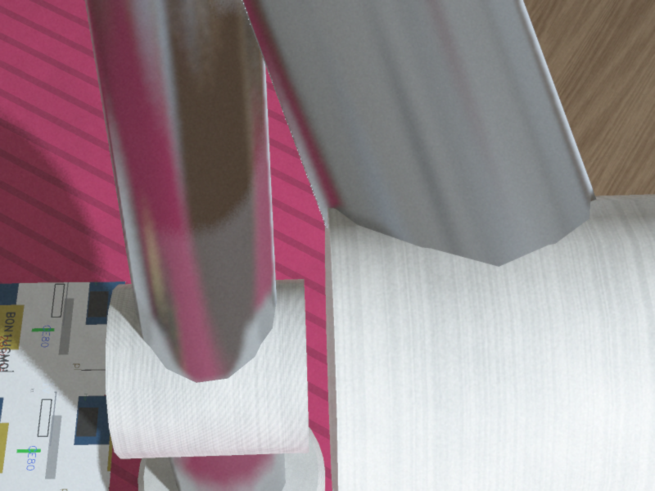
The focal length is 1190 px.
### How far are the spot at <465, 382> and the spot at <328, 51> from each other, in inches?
3.3 inches

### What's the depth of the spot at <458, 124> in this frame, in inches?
10.8 inches

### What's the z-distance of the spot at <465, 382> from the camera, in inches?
10.4 inches

